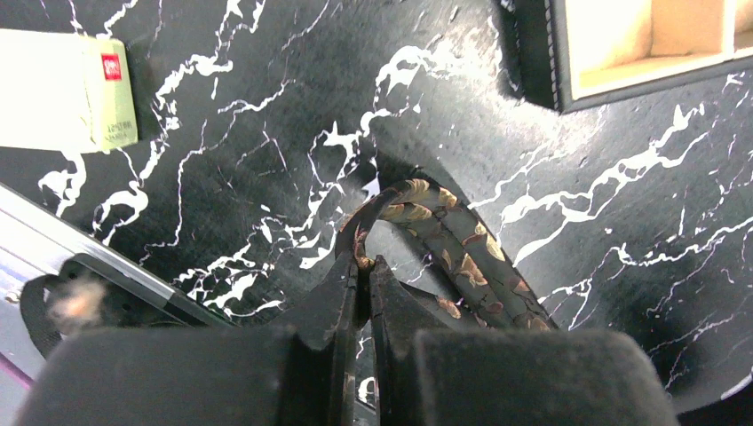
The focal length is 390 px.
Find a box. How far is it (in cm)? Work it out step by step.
Location: (67, 99)
Edge pixels: (68, 34), (68, 150)
Span in the image = 150 - 34 = 116 px
Real span ≈ 5.6 cm
Depth = focal length * real span / span in the image = 390 * 5.6 / 116 = 18.8 cm
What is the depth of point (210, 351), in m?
0.032
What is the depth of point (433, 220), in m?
0.213
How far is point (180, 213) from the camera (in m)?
0.243
